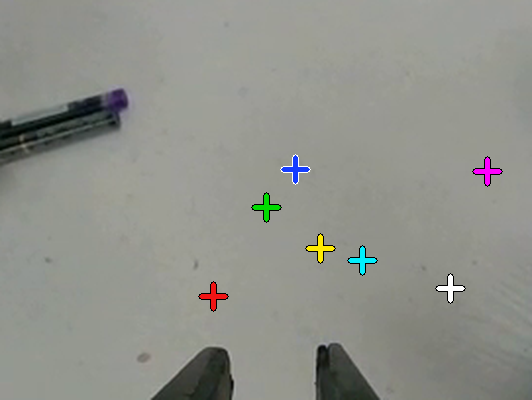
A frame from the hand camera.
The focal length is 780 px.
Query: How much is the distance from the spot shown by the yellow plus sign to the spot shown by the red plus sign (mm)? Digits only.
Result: 52
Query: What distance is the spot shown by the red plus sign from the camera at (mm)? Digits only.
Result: 340
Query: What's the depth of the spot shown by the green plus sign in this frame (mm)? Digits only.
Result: 353
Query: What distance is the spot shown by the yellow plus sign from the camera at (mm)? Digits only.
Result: 339
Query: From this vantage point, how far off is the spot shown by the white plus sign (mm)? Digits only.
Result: 319
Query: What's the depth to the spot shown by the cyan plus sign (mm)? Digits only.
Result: 333
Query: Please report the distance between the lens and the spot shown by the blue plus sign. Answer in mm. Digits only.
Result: 358
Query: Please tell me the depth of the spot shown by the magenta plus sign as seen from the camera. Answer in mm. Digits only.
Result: 338
